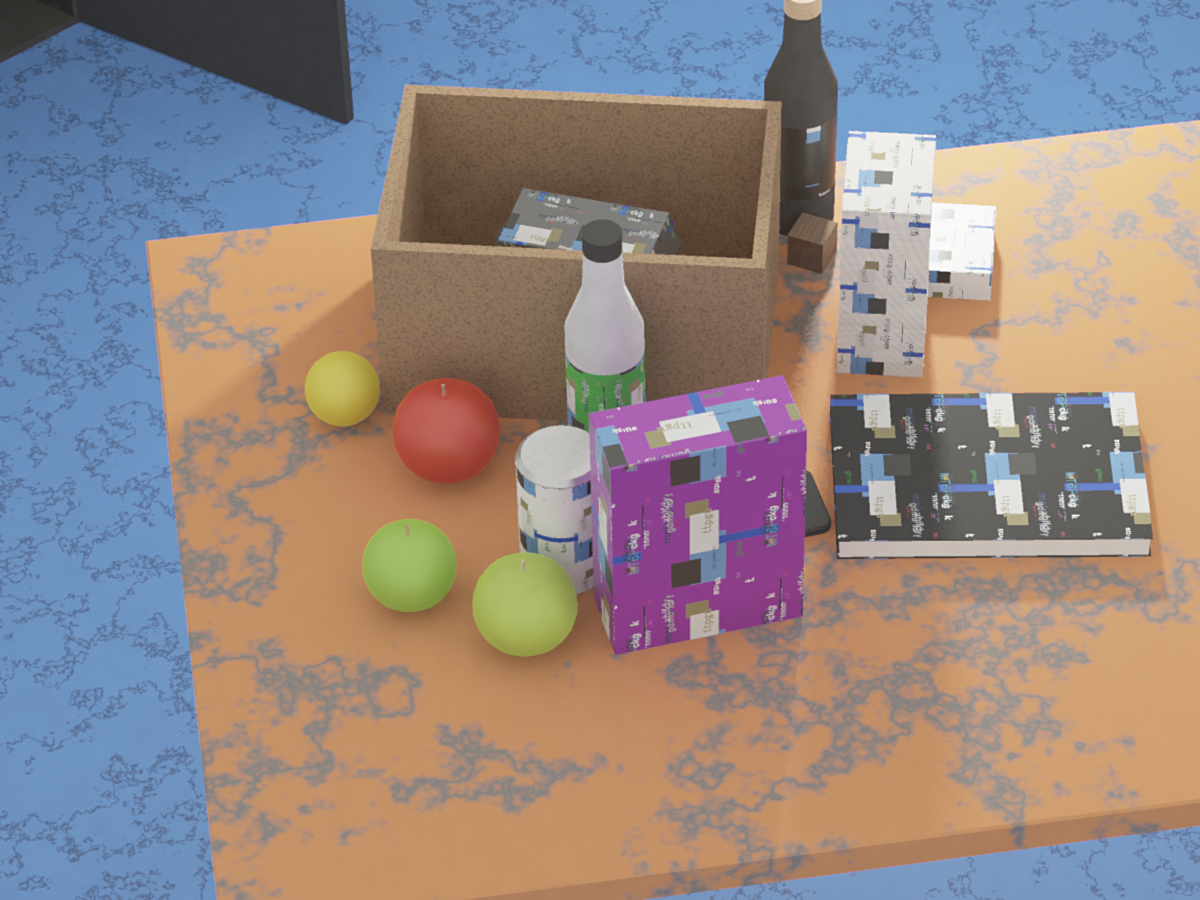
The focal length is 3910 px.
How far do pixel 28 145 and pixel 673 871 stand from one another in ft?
5.99

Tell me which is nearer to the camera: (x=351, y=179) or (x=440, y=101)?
(x=440, y=101)

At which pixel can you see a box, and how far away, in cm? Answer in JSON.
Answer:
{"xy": [961, 251], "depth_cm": 316.9}

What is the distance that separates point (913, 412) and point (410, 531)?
0.42 metres

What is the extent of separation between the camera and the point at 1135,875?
11.608ft

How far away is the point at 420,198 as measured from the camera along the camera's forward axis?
3.17 meters

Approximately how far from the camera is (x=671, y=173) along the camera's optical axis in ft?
10.30

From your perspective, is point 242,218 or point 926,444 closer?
point 926,444

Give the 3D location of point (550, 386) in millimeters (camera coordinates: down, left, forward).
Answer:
(-50, 39, 3053)

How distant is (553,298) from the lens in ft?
9.80

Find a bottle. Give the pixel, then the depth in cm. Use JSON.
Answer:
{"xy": [804, 115], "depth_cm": 314.1}

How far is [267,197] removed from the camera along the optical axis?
4246 mm

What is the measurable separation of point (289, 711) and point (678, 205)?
22.49 inches

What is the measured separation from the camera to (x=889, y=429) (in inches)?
119.49

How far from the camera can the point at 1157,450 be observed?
3041 millimetres

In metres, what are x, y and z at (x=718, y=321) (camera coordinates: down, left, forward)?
(-0.098, -0.091, 2.989)

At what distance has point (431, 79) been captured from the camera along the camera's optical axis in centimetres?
438.8

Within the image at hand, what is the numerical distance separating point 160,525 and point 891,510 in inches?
44.39

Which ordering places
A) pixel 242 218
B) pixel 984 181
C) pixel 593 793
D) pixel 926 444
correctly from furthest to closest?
1. pixel 242 218
2. pixel 984 181
3. pixel 926 444
4. pixel 593 793
